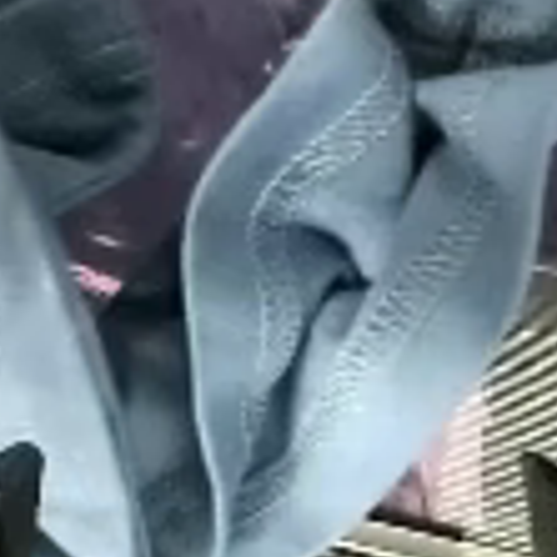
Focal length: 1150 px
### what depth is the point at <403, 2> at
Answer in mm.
201 mm

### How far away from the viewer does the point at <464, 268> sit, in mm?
204 mm

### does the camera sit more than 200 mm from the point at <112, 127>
yes

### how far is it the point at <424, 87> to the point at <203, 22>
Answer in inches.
1.8 in

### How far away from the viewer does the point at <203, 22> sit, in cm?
21.9 cm

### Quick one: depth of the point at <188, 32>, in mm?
222 mm

